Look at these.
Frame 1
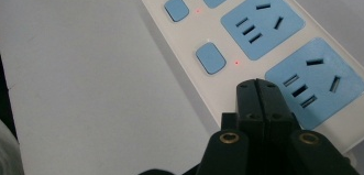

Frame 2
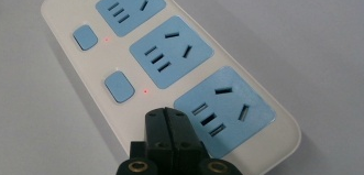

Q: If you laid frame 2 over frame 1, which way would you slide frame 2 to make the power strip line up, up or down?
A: up
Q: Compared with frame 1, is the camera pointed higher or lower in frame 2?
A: higher
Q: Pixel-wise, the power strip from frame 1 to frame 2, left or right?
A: left
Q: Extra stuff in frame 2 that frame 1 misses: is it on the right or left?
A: right
